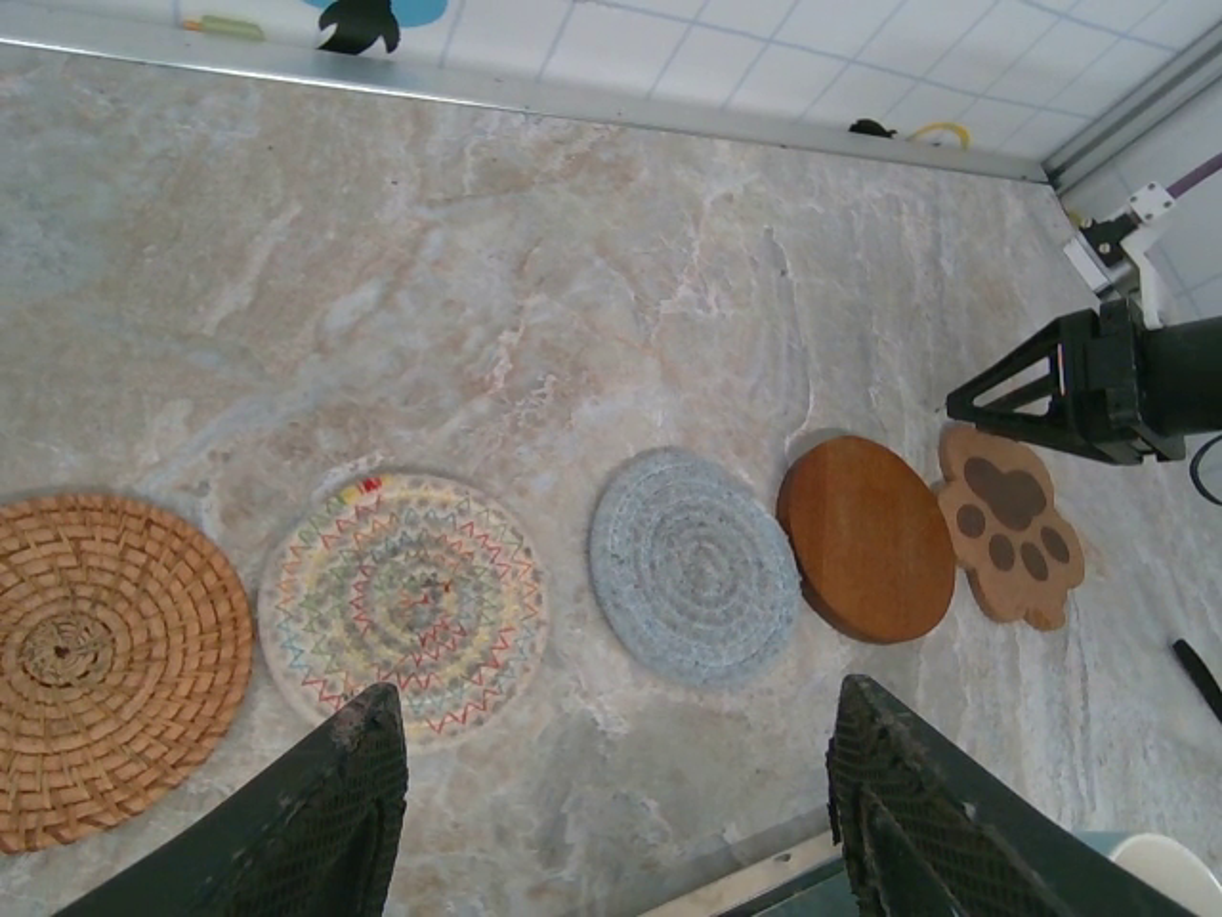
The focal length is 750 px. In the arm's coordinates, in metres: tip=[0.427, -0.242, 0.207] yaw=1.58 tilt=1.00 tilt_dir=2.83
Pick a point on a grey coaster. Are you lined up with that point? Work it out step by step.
Grey coaster: at (694, 572)
Going straight down, the gripper lands at: (367, 781)
Error right in the picture ≈ 0.130 m
Error up in the picture ≈ 0.089 m
Picture right, in the arm's axes = (cos(yaw), sin(yaw)) = (cos(1.58), sin(1.58)) = (-0.009, 1.000)
Picture up, in the arm's axes = (-sin(yaw), cos(yaw)) = (-1.000, -0.009)
Move = error right · picture right + error up · picture up = 0.130 · (-0.009, 1.000) + 0.089 · (-1.000, -0.009) = (-0.090, 0.129) m
New position = tip + move = (0.427, -0.242) + (-0.090, 0.129) = (0.337, -0.113) m
Distance to move = √((-0.090)² + 0.129²) = 0.157 m
Lined up (within 0.02 m)? 0.157 ≥ 0.02, so no
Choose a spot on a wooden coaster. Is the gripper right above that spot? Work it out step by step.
Wooden coaster: at (860, 514)
Going straight down, the gripper lands at: (367, 781)
Error right in the picture ≈ 0.227 m
Error up in the picture ≈ 0.129 m
Picture right, in the arm's axes = (cos(yaw), sin(yaw)) = (cos(1.58), sin(1.58)) = (-0.009, 1.000)
Picture up, in the arm's axes = (-sin(yaw), cos(yaw)) = (-1.000, -0.009)
Move = error right · picture right + error up · picture up = 0.227 · (-0.009, 1.000) + 0.129 · (-1.000, -0.009) = (-0.131, 0.226) m
New position = tip + move = (0.427, -0.242) + (-0.131, 0.226) = (0.296, -0.016) m
Distance to move = √((-0.131)² + 0.226²) = 0.261 m
Lined up (within 0.02 m)? 0.261 ≥ 0.02, so no
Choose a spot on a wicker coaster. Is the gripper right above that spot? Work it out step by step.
Wicker coaster: at (125, 612)
Going straight down, the gripper lands at: (367, 781)
Error right in the picture ≈ -0.085 m
Error up in the picture ≈ 0.050 m
Picture right, in the arm's axes = (cos(yaw), sin(yaw)) = (cos(1.58), sin(1.58)) = (-0.009, 1.000)
Picture up, in the arm's axes = (-sin(yaw), cos(yaw)) = (-1.000, -0.009)
Move = error right · picture right + error up · picture up = -0.085 · (-0.009, 1.000) + 0.050 · (-1.000, -0.009) = (-0.049, -0.085) m
New position = tip + move = (0.427, -0.242) + (-0.049, -0.085) = (0.378, -0.327) m
Distance to move = √((-0.049)² + (-0.085)²) = 0.098 m
Lined up (within 0.02 m)? 0.098 ≥ 0.02, so no
